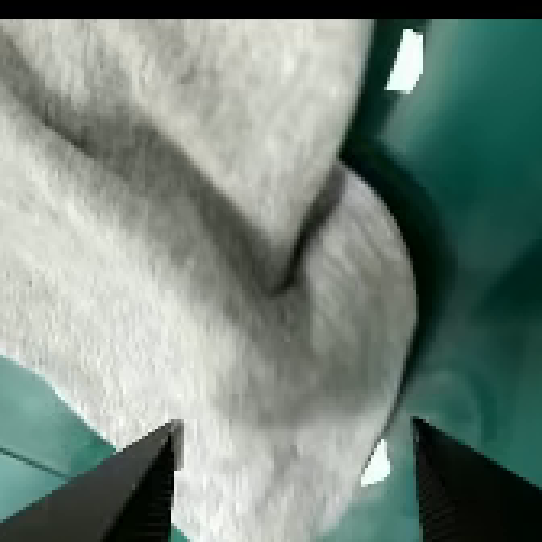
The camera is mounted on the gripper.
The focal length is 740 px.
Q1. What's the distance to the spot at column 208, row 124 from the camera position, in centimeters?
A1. That's 18.7 cm.

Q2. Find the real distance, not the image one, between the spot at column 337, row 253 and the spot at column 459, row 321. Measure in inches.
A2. Roughly 1.6 in.

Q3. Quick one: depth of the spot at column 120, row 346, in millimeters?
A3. It's 235 mm away.

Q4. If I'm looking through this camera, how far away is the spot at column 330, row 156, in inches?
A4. It's 7.0 in away.

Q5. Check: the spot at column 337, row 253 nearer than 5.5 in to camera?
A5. Nope.

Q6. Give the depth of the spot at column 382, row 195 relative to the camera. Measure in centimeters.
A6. Depth: 19.1 cm.

